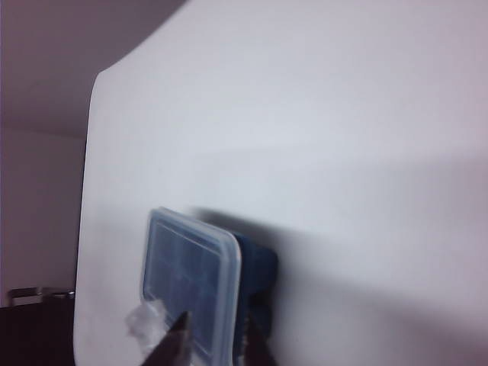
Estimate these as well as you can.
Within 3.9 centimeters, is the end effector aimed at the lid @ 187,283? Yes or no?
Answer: no
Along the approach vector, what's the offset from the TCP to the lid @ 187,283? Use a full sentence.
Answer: The forward offset of the lid @ 187,283 from the gripper's fingertips along the gripper's pointing direction is 8.0 centimeters.
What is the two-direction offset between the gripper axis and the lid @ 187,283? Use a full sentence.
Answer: It's 2.9 centimeters to the left and 7.6 centimeters down in the gripper's frame.
